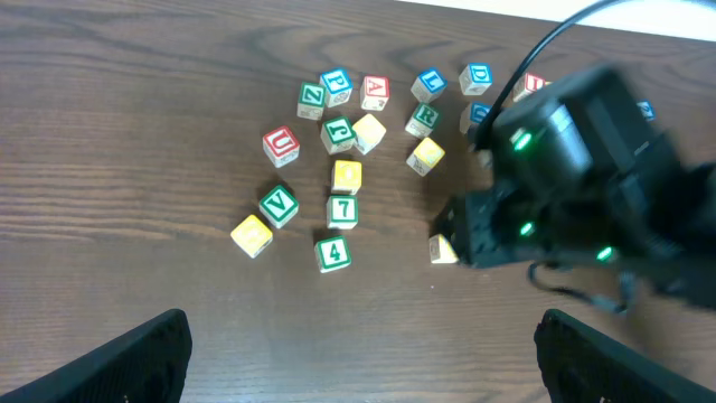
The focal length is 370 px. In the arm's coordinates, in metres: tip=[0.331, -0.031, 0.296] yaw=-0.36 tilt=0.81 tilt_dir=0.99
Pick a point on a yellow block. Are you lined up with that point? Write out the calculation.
Yellow block: at (347, 169)
Spot straight below the gripper: (292, 326)
Offset right in the image ~ 0.046 m
Offset up in the image ~ 0.166 m
Image right, in the arm's axes = (cos(yaw), sin(yaw)) = (cos(-0.36), sin(-0.36)) = (0.936, -0.352)
Image up, in the arm's axes = (-sin(yaw), cos(yaw)) = (0.352, 0.936)
Move = offset right * image right + offset up * image up = 0.046 * (0.936, -0.352) + 0.166 * (0.352, 0.936) = (0.101, 0.139) m
Goal = tip + move = (0.331, -0.031) + (0.101, 0.139) = (0.432, 0.108) m
Length of the move = sqrt(0.101**2 + 0.139**2) = 0.172 m
Lined up (within 0.02 m)? 0.172 >= 0.02, so no
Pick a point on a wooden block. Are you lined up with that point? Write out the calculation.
Wooden block: at (252, 235)
Spot straight below the gripper: (292, 326)
Offset right in the image ~ -0.047 m
Offset up in the image ~ 0.086 m
Image right, in the arm's axes = (cos(yaw), sin(yaw)) = (cos(-0.36), sin(-0.36)) = (0.936, -0.352)
Image up, in the arm's axes = (-sin(yaw), cos(yaw)) = (0.352, 0.936)
Move = offset right * image right + offset up * image up = -0.047 * (0.936, -0.352) + 0.086 * (0.352, 0.936) = (-0.014, 0.097) m
Goal = tip + move = (0.331, -0.031) + (-0.014, 0.097) = (0.317, 0.066) m
Length of the move = sqrt((-0.014)**2 + 0.097**2) = 0.098 m
Lined up (within 0.02 m)? 0.098 >= 0.02, so no
